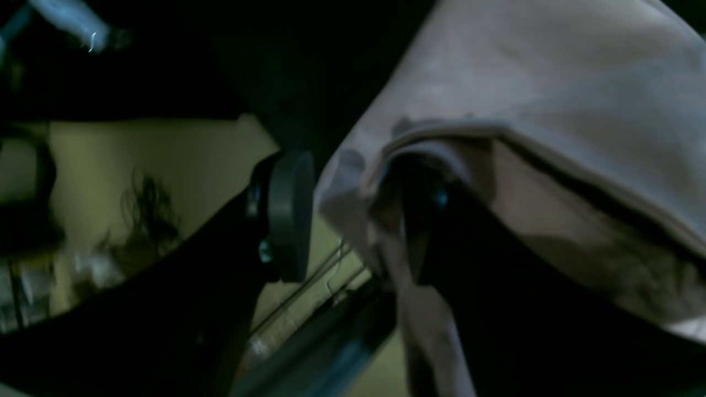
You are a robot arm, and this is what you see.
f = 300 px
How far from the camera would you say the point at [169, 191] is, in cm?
~162 centimetres

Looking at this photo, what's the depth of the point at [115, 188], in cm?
~200 centimetres

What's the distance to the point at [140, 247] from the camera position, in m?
~1.94 metres

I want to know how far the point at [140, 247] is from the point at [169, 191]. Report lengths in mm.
~605 millimetres

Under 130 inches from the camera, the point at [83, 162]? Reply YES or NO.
YES

